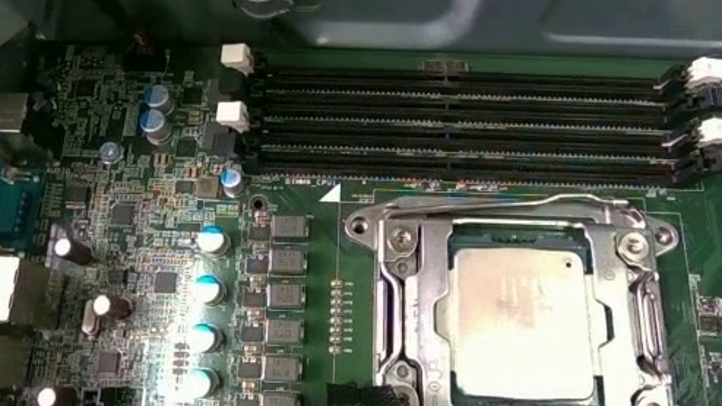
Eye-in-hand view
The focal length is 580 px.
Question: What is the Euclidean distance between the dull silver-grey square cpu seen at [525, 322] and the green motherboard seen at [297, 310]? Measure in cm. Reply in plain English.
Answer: Measured in 3D, the distance from the dull silver-grey square cpu seen at [525, 322] to the green motherboard seen at [297, 310] is 6.6 centimetres.

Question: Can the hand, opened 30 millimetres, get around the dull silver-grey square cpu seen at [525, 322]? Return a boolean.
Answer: False

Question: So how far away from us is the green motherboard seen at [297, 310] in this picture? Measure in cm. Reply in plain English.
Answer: The green motherboard seen at [297, 310] is at a depth of 17.3 centimetres.

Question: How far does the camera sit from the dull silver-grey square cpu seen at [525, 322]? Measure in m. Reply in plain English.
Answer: From where the picture was taken, the dull silver-grey square cpu seen at [525, 322] is about 0.164 metres away.

